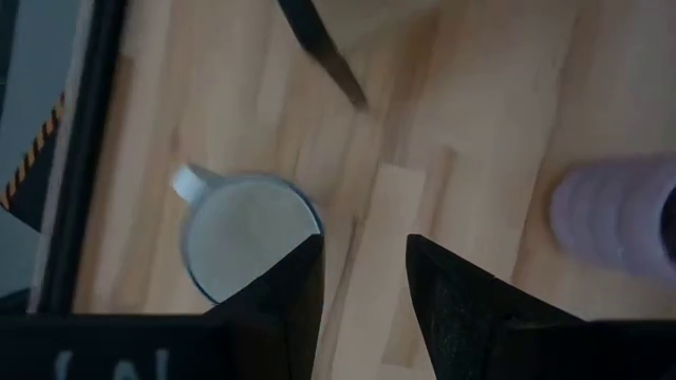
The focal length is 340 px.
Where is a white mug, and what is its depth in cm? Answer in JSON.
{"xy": [251, 217], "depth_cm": 19.1}
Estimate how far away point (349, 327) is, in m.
0.299
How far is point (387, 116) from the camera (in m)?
0.291
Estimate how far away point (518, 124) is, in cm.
28.7
